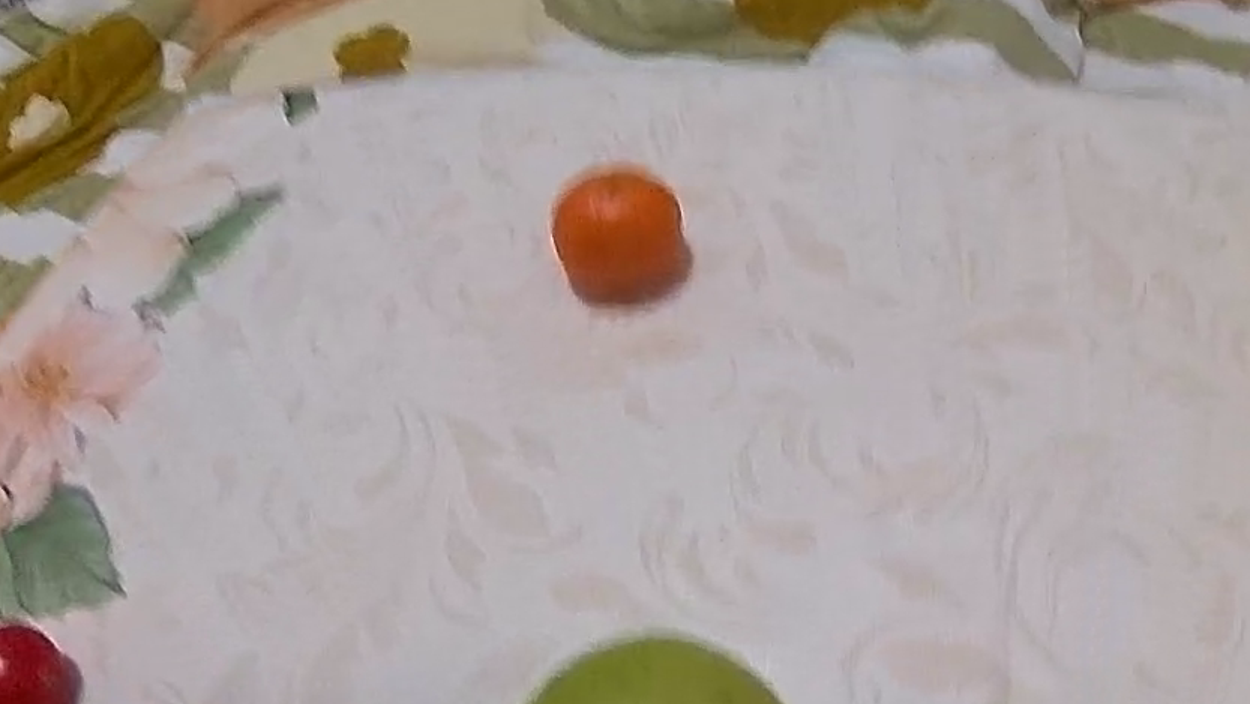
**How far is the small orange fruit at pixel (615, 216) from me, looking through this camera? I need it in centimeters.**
I'd say 24.1 centimeters.

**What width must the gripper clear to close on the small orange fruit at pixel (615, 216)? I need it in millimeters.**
Close to 35 millimeters.

